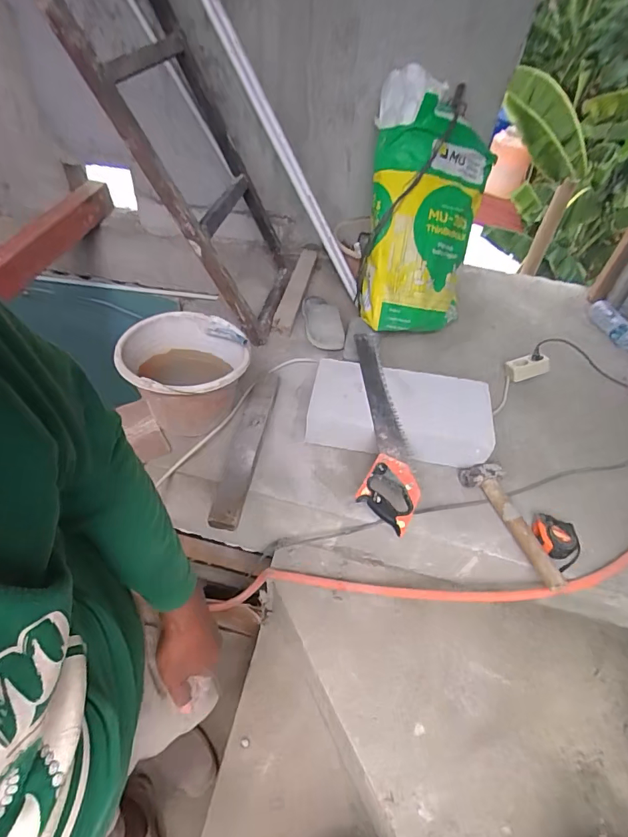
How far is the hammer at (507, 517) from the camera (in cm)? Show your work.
Opposite edges: (469, 467), (565, 583)
Physical size across the line of sight: about 31.6 cm
Size in the image = sqrt((565 - 469)^2 + (583 - 467)^2) = 151 px
Focal length: about 440 px
Distance = focal length * physical size / size in the image = 440 * 31.6 / 151 = 92.1 cm
